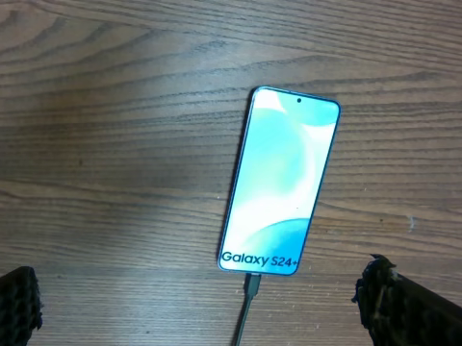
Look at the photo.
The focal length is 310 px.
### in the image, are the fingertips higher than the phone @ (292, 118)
no

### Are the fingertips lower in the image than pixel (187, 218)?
yes

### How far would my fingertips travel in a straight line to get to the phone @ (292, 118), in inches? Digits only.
7

